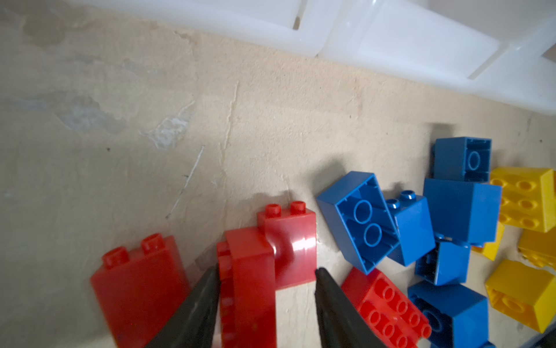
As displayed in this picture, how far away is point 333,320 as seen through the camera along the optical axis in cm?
7.0

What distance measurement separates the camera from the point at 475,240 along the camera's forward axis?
0.450 feet

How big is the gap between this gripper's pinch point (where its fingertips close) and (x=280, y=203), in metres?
0.043

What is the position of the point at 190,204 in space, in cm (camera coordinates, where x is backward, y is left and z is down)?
(-10.7, 4.3, 1.9)

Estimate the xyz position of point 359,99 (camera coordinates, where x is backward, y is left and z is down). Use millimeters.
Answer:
(-139, -65, -46)

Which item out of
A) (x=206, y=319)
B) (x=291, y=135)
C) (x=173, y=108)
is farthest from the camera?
(x=291, y=135)

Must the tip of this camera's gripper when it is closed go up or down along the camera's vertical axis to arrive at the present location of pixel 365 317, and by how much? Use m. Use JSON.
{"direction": "down", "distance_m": 0.037}

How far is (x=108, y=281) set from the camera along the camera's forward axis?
8.5 centimetres

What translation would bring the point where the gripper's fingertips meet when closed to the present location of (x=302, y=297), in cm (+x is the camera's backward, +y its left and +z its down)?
(-3.8, -2.4, 3.1)

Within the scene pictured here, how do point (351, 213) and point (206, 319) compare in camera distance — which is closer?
point (206, 319)

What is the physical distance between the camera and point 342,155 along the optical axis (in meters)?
0.137

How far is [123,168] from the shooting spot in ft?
0.319

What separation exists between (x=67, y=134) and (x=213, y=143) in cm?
6.5

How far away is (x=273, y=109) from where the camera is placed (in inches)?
4.70

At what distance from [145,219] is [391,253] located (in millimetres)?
170

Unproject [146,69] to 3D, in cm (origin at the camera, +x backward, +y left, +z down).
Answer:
(-9.8, 6.1, -4.7)

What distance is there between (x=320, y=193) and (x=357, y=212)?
0.026 metres

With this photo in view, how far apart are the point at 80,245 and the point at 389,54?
17.6 centimetres

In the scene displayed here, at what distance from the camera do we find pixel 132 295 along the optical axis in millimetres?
88

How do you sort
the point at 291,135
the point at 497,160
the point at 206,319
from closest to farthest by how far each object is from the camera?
the point at 206,319, the point at 291,135, the point at 497,160

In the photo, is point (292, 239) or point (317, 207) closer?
point (292, 239)

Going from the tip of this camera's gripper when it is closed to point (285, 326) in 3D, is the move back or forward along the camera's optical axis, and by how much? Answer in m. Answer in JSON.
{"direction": "forward", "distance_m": 0.035}

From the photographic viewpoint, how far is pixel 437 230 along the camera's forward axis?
0.152 metres

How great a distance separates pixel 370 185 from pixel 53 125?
0.166 metres

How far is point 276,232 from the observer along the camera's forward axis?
108mm

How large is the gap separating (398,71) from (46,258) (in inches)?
7.75

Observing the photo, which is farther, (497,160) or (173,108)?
(497,160)
